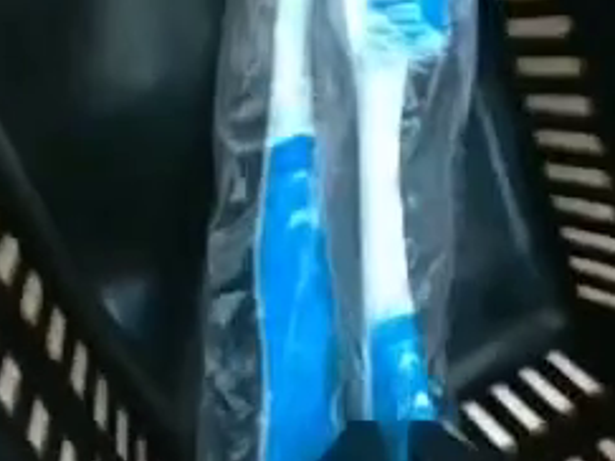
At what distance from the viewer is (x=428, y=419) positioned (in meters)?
0.100

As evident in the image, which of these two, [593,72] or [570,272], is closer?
[593,72]

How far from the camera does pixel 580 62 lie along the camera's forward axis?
0.437 feet

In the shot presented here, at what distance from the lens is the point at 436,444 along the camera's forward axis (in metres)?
0.095

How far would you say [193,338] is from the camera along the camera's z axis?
0.476 feet

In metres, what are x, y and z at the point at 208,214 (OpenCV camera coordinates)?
(-0.017, -0.002, 0.140)

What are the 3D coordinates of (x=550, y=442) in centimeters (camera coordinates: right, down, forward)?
(4.6, 4.0, 15.2)

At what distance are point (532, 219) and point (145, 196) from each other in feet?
0.248

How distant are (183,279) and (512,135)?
67 mm

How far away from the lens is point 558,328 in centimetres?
16.8

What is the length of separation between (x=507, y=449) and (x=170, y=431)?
6.3 centimetres

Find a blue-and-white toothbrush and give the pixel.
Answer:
[368,155]

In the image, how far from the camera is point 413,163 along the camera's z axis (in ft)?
0.355

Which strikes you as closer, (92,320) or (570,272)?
(92,320)

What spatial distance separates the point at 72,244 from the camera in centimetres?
13.4

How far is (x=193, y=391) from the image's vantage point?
0.480 feet
